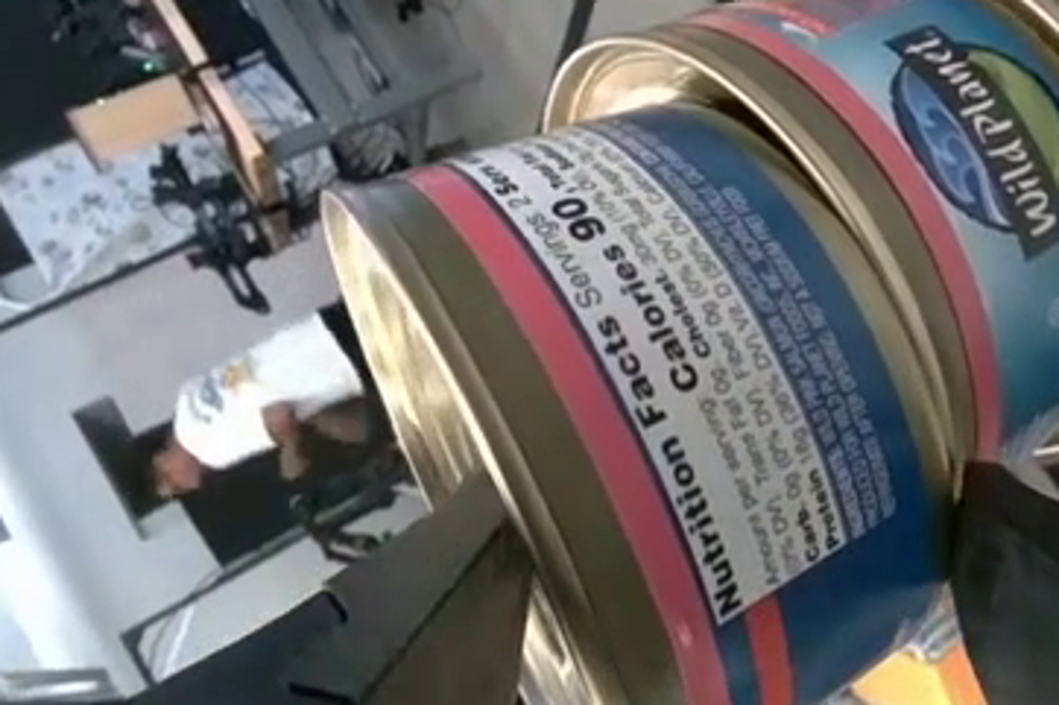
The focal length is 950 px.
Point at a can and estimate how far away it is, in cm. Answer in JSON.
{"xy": [624, 311], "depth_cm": 8.7}
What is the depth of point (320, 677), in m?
0.061
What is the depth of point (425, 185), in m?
0.095
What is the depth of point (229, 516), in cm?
337.8
